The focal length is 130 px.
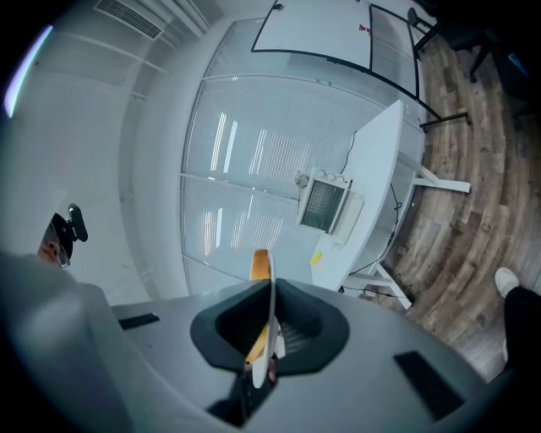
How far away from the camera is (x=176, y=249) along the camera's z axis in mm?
1569

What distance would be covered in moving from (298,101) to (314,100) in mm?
135

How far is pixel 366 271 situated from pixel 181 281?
8.961 feet

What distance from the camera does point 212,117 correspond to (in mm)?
1029

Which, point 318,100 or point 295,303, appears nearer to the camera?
point 295,303

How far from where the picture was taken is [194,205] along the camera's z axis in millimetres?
1327

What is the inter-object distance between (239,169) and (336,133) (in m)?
0.920

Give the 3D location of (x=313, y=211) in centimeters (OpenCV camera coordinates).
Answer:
(29.9, -2.9, 90.1)

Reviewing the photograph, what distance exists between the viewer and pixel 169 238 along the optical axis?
153.5 cm

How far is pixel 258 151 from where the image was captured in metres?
1.059

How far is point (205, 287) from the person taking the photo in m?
1.689

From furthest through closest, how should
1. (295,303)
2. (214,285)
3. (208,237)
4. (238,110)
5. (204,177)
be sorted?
(214,285)
(208,237)
(204,177)
(238,110)
(295,303)

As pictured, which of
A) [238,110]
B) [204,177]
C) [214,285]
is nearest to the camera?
[238,110]

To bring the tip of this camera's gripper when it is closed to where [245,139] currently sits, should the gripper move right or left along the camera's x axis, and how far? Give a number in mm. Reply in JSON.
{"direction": "left", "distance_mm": 233}

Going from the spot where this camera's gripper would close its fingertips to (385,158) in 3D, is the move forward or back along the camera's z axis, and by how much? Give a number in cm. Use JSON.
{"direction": "forward", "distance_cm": 30.3}

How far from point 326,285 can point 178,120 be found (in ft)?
6.868

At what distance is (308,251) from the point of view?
4.024ft

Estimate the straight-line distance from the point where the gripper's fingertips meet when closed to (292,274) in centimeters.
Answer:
138.5

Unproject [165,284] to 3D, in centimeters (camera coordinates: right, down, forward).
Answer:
(-216.6, 139.6, 195.3)

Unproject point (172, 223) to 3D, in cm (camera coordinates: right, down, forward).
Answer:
(-133.2, 10.4, 144.6)

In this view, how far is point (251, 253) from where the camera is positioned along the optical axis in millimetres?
1351

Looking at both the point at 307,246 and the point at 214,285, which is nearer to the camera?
the point at 307,246

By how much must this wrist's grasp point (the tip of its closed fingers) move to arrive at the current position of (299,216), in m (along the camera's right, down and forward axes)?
(0.199, -0.046, 0.766)

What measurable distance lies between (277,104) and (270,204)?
914mm

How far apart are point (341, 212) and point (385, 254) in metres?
0.903

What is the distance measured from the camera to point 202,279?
1.647 metres
